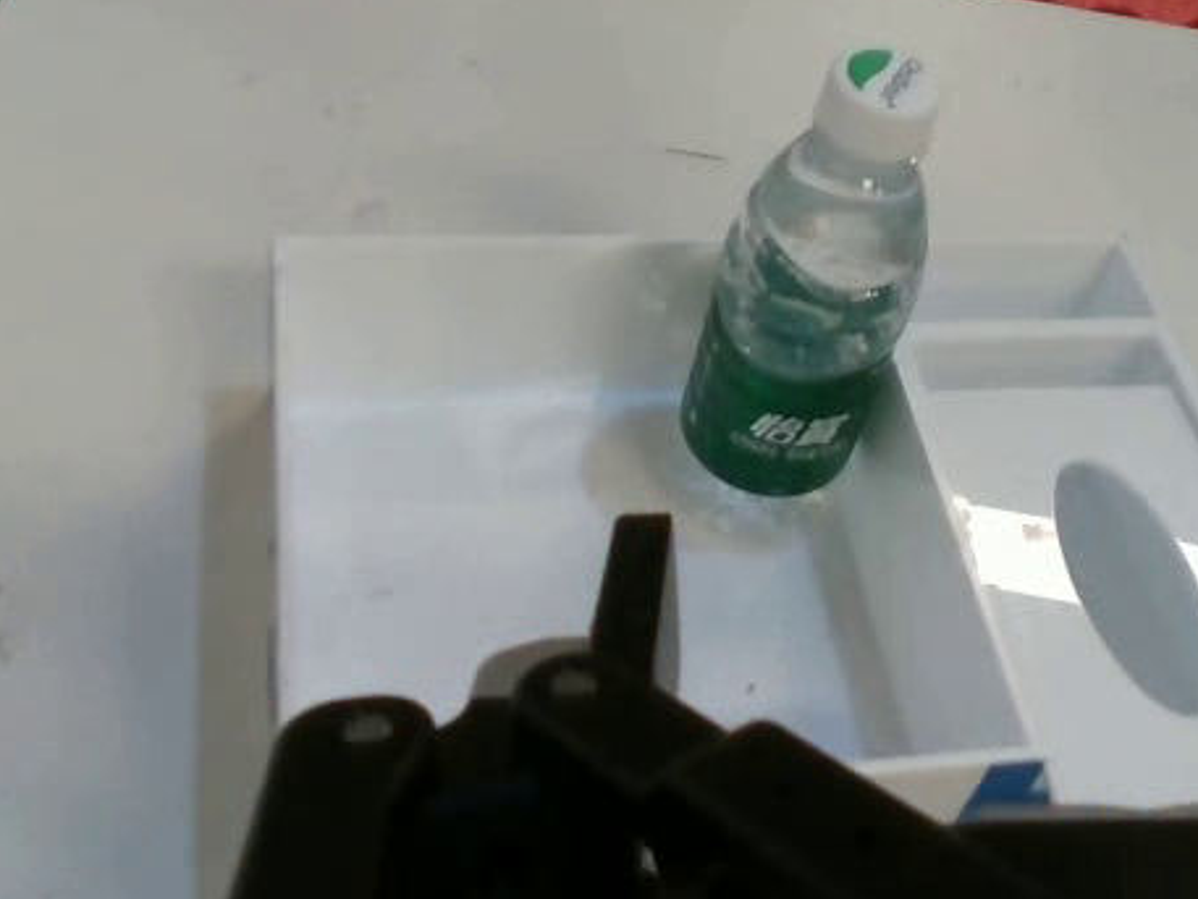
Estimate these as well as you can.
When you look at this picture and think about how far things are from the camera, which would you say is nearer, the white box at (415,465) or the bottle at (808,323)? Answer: the bottle
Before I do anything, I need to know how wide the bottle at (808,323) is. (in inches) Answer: 2.4 in
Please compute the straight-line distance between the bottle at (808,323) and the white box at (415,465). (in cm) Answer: 16.2 cm
